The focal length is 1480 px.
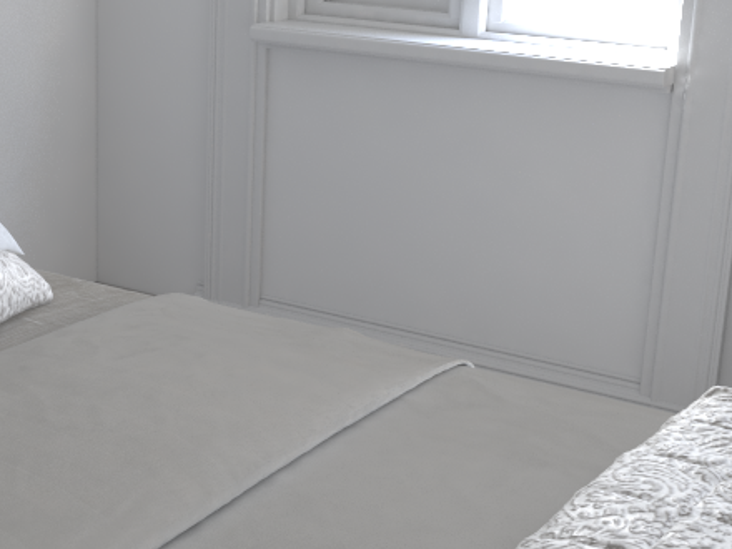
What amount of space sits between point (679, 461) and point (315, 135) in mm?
2224

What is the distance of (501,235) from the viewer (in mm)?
3673

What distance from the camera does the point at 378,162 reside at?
12.4 ft

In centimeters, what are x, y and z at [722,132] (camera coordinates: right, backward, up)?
(78, -333, 31)

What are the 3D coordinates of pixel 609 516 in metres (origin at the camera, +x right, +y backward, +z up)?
(0.26, -1.61, -0.26)

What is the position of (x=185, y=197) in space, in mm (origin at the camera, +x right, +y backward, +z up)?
(-507, -4115, 217)

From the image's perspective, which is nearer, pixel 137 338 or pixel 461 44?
pixel 137 338

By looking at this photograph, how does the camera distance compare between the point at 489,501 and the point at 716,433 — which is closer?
the point at 489,501

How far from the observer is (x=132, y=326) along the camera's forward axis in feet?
7.10

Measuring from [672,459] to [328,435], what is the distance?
426mm

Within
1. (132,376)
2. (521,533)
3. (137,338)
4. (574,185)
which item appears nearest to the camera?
(521,533)

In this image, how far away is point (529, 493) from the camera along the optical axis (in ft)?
5.81

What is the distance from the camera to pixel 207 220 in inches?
160

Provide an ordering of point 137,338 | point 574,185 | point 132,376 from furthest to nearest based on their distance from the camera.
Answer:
1. point 574,185
2. point 137,338
3. point 132,376

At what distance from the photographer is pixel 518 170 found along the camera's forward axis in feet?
11.9

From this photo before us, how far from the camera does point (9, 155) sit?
3.90m

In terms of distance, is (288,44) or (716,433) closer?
(716,433)

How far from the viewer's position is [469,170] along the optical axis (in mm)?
3673

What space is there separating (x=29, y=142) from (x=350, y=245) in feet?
3.03

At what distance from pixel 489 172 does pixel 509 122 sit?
14 centimetres

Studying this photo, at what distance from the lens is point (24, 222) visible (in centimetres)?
400

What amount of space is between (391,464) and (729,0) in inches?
71.3

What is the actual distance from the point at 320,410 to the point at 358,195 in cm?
195
